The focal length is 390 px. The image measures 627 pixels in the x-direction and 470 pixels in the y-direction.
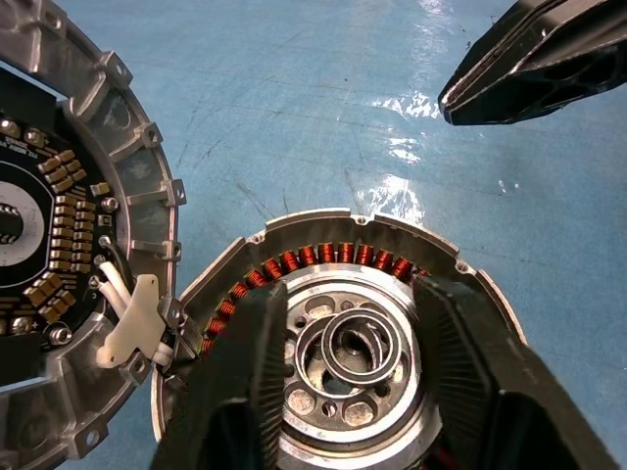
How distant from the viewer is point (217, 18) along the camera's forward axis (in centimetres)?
28.5

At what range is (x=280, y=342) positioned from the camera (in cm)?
9.3

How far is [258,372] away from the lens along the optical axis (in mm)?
70

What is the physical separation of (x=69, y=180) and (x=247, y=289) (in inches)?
2.30

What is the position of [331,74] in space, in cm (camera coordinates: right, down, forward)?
(1.1, -10.6, 24.3)

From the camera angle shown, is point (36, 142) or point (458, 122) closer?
point (36, 142)

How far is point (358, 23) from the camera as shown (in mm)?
274

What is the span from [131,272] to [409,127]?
165mm

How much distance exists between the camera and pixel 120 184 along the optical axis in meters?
0.097

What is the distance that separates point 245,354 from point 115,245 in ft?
0.155

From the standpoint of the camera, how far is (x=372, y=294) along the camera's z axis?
11.3 cm

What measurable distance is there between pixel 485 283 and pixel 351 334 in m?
0.042

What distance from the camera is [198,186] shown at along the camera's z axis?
7.46 inches

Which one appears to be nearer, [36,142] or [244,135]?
[36,142]

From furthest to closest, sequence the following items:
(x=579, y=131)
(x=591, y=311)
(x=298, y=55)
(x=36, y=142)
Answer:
1. (x=298, y=55)
2. (x=579, y=131)
3. (x=591, y=311)
4. (x=36, y=142)

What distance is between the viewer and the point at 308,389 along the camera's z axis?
9.8 cm

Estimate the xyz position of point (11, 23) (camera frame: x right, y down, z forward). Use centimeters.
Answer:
(-6.0, -4.3, 7.5)

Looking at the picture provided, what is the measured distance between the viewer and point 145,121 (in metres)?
0.105

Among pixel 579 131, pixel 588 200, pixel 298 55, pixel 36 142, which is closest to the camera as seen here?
pixel 36 142

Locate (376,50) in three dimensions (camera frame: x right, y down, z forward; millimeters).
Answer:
(42, -128, 255)

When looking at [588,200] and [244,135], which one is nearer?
[588,200]

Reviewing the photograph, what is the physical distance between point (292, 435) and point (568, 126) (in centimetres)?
21.2

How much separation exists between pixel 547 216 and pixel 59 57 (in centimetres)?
18.4
